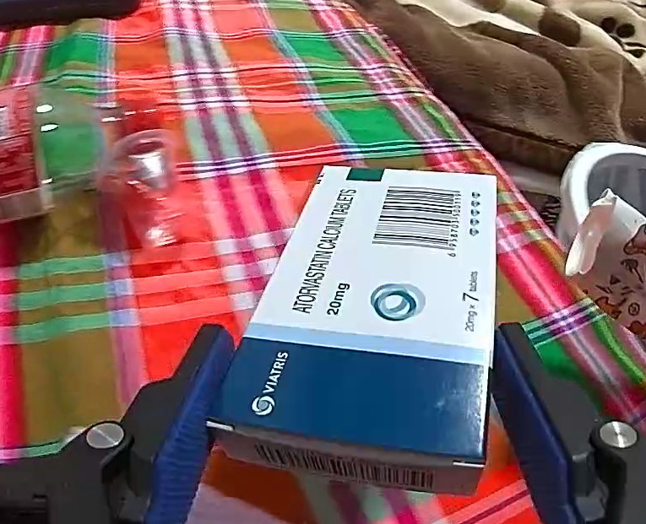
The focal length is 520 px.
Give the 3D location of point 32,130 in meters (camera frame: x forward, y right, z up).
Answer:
(0.184, -0.120, 0.050)

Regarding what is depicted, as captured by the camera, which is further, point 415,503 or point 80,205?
point 80,205

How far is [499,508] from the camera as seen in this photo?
0.564 feet

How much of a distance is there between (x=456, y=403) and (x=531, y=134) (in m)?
0.545

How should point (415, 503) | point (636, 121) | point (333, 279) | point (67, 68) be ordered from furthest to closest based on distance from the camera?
point (636, 121) > point (67, 68) > point (415, 503) > point (333, 279)

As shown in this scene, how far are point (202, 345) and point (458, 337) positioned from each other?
5.5 centimetres

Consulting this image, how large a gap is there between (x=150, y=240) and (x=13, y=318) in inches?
2.84

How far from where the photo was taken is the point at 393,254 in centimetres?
12.7

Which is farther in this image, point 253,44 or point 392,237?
point 253,44

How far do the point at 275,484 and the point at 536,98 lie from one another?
547 millimetres

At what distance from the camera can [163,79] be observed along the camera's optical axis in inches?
12.47

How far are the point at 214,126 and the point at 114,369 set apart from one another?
6.41 inches

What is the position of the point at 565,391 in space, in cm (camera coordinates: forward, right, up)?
(8.9, 4.5, -2.6)

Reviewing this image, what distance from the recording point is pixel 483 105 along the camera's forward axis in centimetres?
54.7

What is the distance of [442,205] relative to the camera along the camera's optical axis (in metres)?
0.139

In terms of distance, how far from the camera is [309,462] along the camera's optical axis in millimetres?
100

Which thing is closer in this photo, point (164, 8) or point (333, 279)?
point (333, 279)

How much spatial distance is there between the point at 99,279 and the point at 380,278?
13.9 cm

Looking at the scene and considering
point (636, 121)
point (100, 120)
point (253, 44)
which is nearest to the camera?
point (100, 120)

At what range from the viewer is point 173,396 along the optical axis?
0.309 feet

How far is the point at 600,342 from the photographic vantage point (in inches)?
9.18

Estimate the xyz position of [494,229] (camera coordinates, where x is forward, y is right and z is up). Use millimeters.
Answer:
(130, 45, 8)

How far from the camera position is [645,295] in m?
0.164
